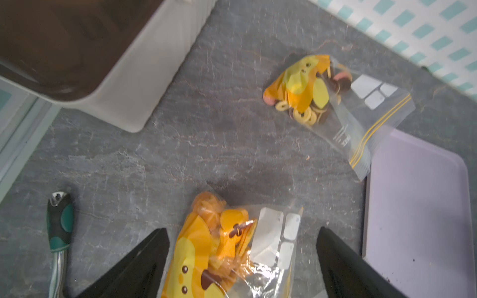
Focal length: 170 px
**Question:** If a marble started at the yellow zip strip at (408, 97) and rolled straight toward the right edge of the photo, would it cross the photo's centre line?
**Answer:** no

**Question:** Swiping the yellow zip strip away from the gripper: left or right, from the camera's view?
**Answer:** right

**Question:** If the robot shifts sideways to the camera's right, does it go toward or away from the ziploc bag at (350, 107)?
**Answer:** toward

